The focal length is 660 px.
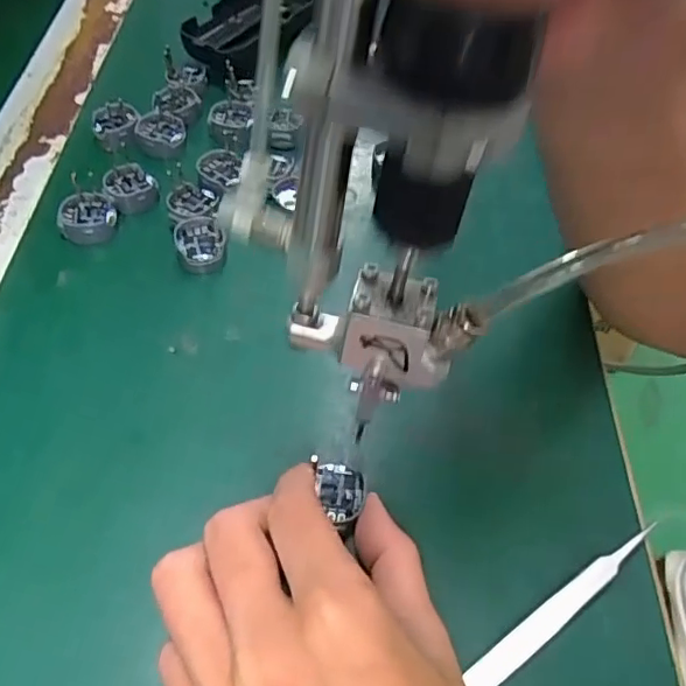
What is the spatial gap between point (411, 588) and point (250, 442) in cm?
9.7

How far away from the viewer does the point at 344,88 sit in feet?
0.462

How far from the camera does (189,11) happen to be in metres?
0.516

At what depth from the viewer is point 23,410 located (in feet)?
0.933

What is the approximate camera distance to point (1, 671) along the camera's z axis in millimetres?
230

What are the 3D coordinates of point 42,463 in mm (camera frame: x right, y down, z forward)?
(-124, 50, 271)

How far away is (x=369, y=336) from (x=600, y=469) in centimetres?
13.5

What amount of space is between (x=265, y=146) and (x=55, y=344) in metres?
0.181

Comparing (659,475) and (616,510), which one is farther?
(659,475)

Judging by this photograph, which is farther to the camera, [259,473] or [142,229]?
[142,229]

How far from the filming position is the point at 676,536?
1.077 m

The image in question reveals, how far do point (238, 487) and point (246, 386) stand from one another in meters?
0.044

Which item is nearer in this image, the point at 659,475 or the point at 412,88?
the point at 412,88

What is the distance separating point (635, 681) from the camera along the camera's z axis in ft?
0.741

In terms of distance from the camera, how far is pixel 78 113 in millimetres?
420

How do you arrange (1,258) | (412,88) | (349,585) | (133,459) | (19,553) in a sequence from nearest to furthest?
(412,88) < (349,585) < (19,553) < (133,459) < (1,258)

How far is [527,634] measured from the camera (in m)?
0.232

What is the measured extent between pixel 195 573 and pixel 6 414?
137 mm

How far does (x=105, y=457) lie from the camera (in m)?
0.277

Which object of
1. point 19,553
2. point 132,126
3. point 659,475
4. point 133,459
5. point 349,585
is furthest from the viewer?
point 659,475

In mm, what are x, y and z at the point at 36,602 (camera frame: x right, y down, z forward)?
(-114, 97, 246)

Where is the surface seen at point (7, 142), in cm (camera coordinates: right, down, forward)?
(-20.0, -11.9, 39.3)

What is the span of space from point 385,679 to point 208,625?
0.177 ft
